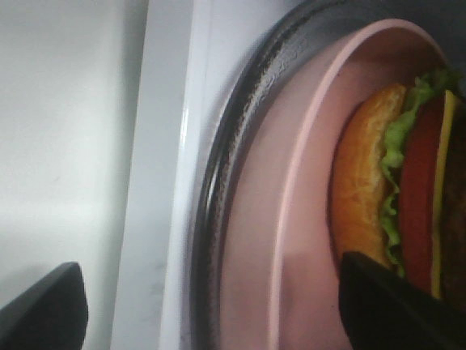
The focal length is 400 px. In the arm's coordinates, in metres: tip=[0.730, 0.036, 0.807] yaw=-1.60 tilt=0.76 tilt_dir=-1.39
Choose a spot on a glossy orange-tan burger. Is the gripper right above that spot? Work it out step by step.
Glossy orange-tan burger: at (400, 177)
Spot straight below the gripper: (208, 284)
Gap right in the image ≈ 0.082 m
Gap up in the image ≈ 0.024 m
Image right, in the arm's axes = (cos(yaw), sin(yaw)) = (cos(-1.60), sin(-1.60)) = (-0.029, -1.000)
Image up, in the arm's axes = (-sin(yaw), cos(yaw)) = (1.000, -0.029)
Move = gap right · image right + gap up · image up = 0.082 · (-0.029, -1.000) + 0.024 · (1.000, -0.029) = (0.022, -0.083) m
Goal = tip + move = (0.730, 0.036) + (0.022, -0.083) = (0.752, -0.047) m
Length of the move = √(0.022² + (-0.083)²) = 0.086 m
Lined up (within 0.02 m)? 0.086 ≥ 0.02, so no
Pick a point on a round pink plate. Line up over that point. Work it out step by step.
Round pink plate: at (272, 243)
Spot straight below the gripper: (208, 284)
Gap right in the image ≈ 0.002 m
Gap up in the image ≈ 0.019 m
Image right, in the arm's axes = (cos(yaw), sin(yaw)) = (cos(-1.60), sin(-1.60)) = (-0.029, -1.000)
Image up, in the arm's axes = (-sin(yaw), cos(yaw)) = (1.000, -0.029)
Move = gap right · image right + gap up · image up = 0.002 · (-0.029, -1.000) + 0.019 · (1.000, -0.029) = (0.019, -0.003) m
Goal = tip + move = (0.730, 0.036) + (0.019, -0.003) = (0.749, 0.033) m
Length of the move = √(0.019² + (-0.003)²) = 0.019 m
Lined up before moving (within 0.02 m)? 0.019 < 0.02, so yes
